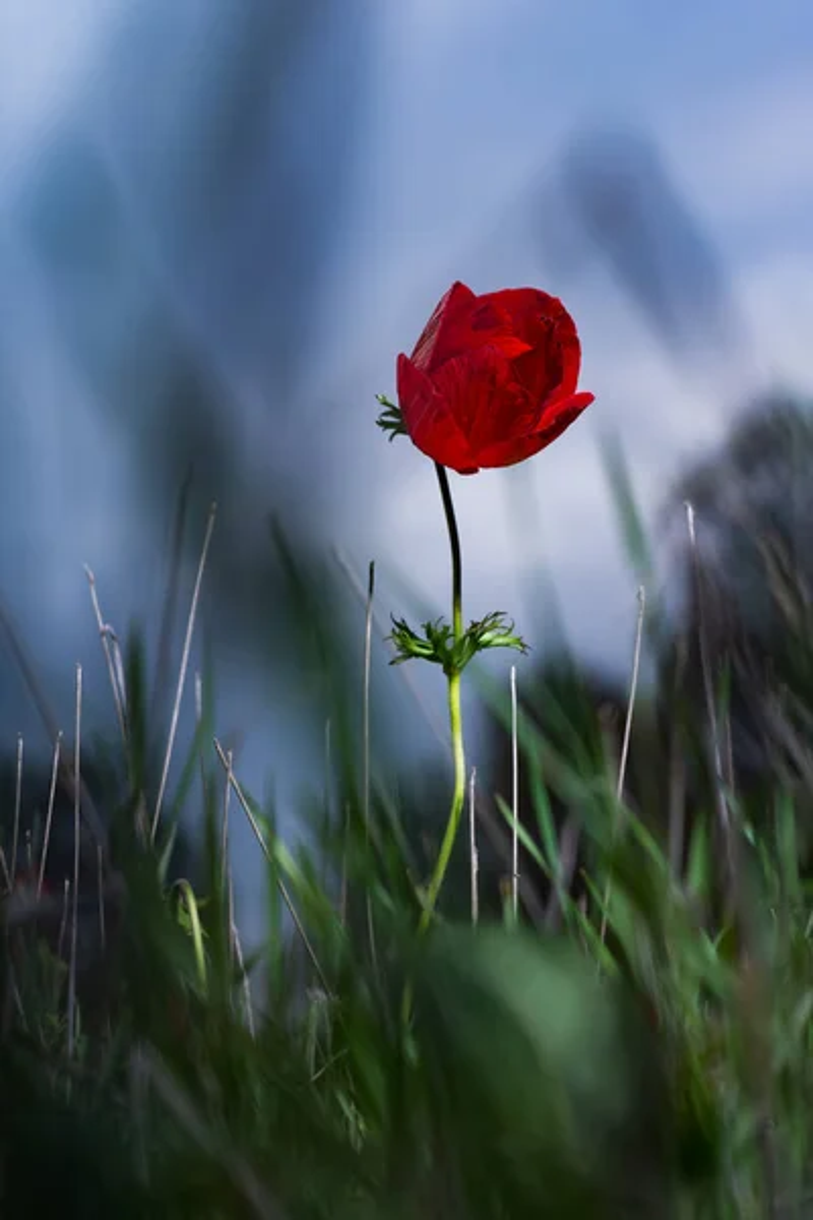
Can you tell me which is farther away, the green stem or the spot at (x=446, y=997)? Tell me briefly.
The green stem is farther.
Work out how far the red anemone flower is from the camera's viewpoint. Tell me briefly.
Somewhere near 60.0 cm.
Along the viewing direction, how far away is the red flower petal at (x=535, y=438)? Tell me briefly.
60.9 cm from the camera.
Looking at this photo, is the spot at (x=464, y=419) farther from the camera than the spot at (x=179, y=387)? True or false?
true
camera to the spot at (x=287, y=659) distance pls
Tell me briefly.
33.0 cm or so.
